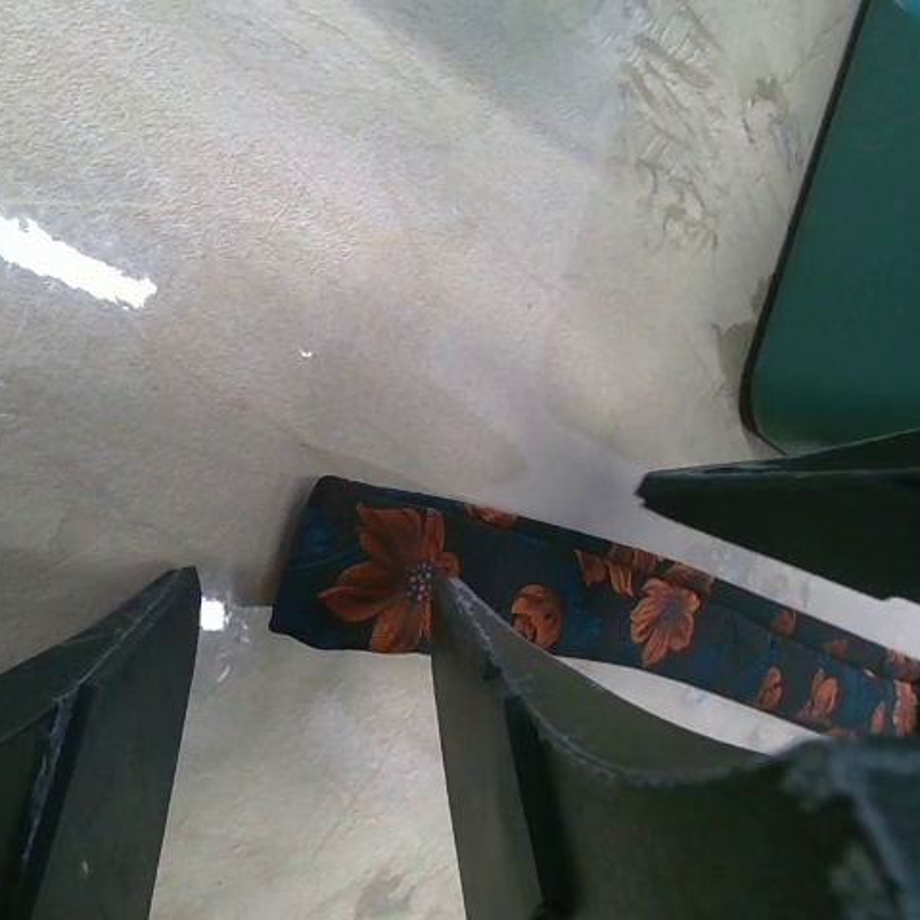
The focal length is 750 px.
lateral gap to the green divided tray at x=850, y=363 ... Right: 17.2 centimetres.
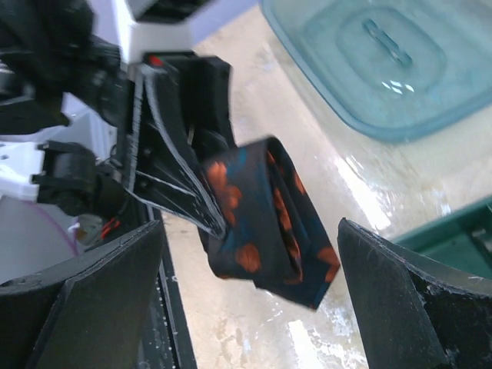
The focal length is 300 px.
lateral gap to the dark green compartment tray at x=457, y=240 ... Right: 21.4 centimetres.
